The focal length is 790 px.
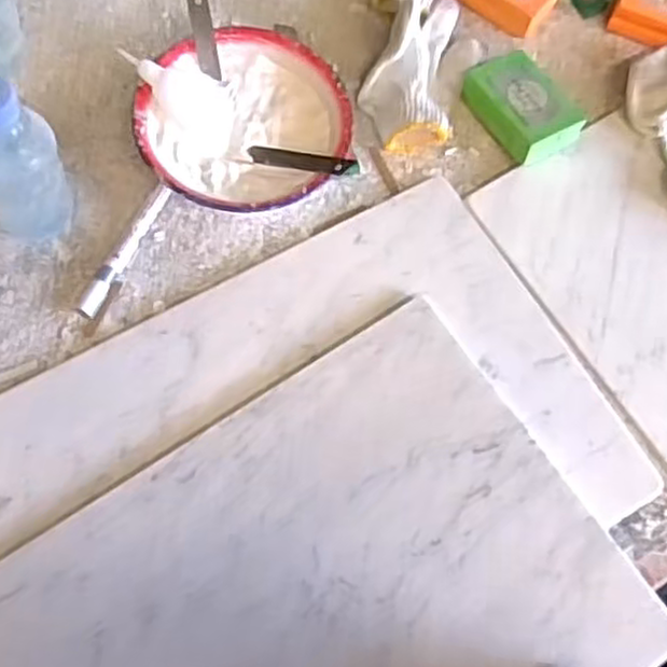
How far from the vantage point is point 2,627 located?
20.01 inches

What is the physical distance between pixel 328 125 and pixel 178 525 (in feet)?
1.138

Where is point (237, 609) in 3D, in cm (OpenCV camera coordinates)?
(-6.6, 18.8, 53.2)

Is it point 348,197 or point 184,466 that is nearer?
point 184,466

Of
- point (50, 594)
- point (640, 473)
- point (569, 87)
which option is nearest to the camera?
point (50, 594)

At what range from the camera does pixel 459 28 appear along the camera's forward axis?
30.15 inches

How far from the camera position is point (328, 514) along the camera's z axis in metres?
0.562

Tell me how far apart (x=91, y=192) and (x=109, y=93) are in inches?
3.96

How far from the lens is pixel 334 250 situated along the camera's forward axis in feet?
2.118

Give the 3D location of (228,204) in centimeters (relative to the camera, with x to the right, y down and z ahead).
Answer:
(-8.2, -10.1, 61.4)

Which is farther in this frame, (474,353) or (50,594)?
(474,353)

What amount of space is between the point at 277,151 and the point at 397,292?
0.506ft

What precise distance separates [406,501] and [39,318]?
1.030 ft

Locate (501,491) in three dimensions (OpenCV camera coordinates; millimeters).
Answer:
(121, 115, 588)

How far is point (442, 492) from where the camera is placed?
583mm

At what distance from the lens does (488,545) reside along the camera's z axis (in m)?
0.572

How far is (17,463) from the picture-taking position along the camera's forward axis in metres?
0.553

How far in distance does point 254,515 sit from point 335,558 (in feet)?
0.209

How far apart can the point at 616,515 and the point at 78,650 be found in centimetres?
40.0

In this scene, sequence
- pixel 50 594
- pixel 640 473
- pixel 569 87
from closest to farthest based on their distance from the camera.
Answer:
1. pixel 50 594
2. pixel 640 473
3. pixel 569 87

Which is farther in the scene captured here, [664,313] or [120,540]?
[664,313]

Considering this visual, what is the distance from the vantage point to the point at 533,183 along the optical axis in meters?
0.695

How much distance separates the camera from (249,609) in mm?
533
